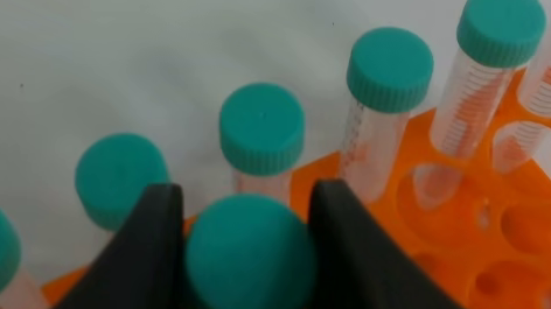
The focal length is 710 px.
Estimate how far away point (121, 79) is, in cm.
33.1
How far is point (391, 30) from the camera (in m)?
0.189
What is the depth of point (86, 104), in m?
0.323
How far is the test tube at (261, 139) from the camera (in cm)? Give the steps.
True span ≈ 2.1 cm
Endpoints: (219, 129), (302, 150)
Span in pixels = sqrt((302 - 219)^2 + (150 - 129)^2) = 86 px
Distance = focal length * true span / span in pixels = 710 * 2.1 / 86 = 17.3 cm
